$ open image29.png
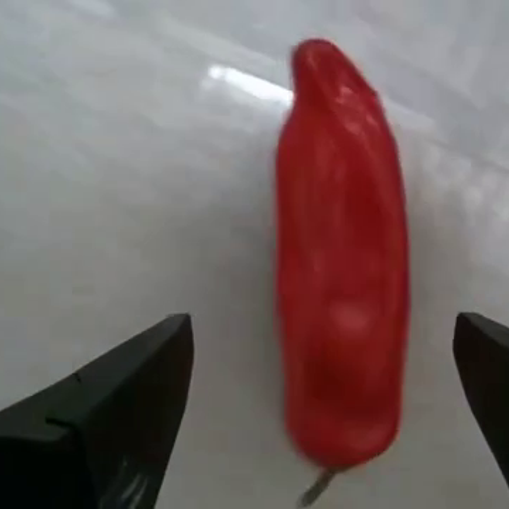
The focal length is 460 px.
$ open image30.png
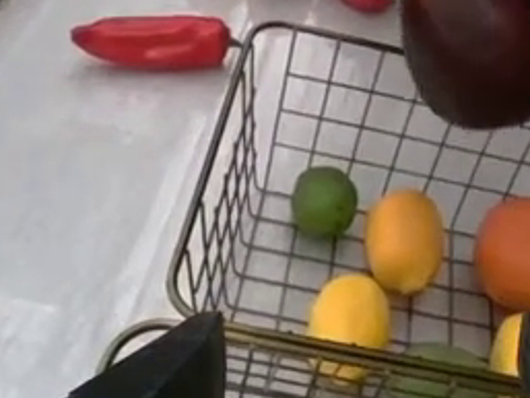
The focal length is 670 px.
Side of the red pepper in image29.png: right.
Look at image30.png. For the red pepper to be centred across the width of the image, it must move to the right.
